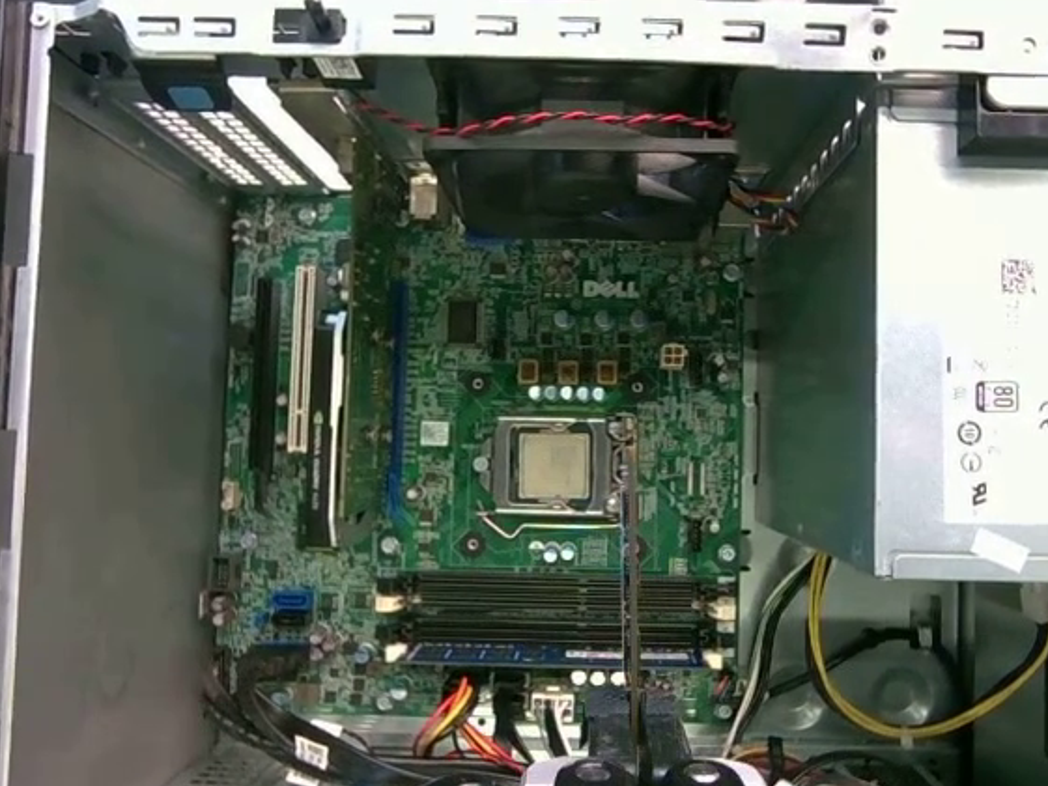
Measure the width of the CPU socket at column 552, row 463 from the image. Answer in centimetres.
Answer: 5.4 centimetres.
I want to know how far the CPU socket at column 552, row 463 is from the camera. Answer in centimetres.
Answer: 34.2 centimetres.
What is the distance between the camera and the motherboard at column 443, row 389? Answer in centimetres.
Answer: 34.9 centimetres.
